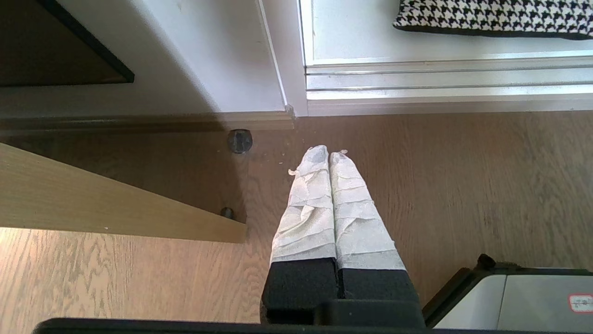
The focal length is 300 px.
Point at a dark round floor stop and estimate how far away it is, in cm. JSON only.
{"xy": [240, 141], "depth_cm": 74.9}
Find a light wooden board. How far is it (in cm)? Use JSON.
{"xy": [106, 199], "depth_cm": 23.7}
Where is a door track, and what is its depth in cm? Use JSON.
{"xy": [444, 77], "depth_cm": 68.5}
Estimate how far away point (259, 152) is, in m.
0.745
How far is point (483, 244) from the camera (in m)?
0.658
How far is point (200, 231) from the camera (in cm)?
42.7
